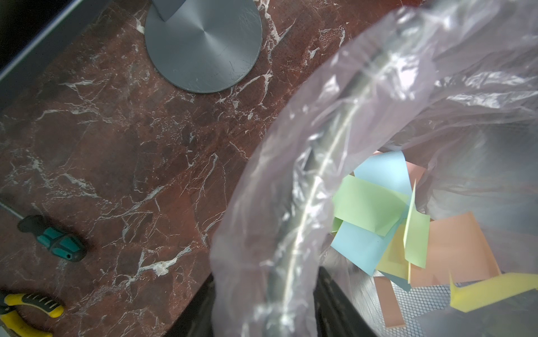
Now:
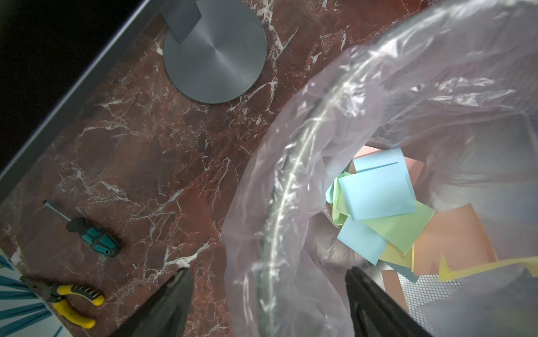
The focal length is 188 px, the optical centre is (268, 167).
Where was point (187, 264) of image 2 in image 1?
[165, 270]
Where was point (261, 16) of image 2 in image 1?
[257, 2]
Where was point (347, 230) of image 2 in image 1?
[341, 237]
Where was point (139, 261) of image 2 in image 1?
[108, 266]
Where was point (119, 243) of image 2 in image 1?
[84, 246]
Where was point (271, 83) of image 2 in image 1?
[266, 76]
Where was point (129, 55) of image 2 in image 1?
[102, 30]
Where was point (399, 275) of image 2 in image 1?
[393, 284]
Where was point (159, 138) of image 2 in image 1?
[136, 128]
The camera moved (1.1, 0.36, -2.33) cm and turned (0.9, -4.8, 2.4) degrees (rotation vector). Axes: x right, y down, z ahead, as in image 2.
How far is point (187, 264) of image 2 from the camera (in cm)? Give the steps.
Match in image 1: (165, 270)
Lens distortion: small, but non-square pixels can throw off triangulation
Depth ~ 33.9 cm
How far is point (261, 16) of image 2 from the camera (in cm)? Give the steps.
Match in image 1: (257, 2)
Lens distortion: small, but non-square pixels can throw off triangulation
Depth ~ 37.2 cm
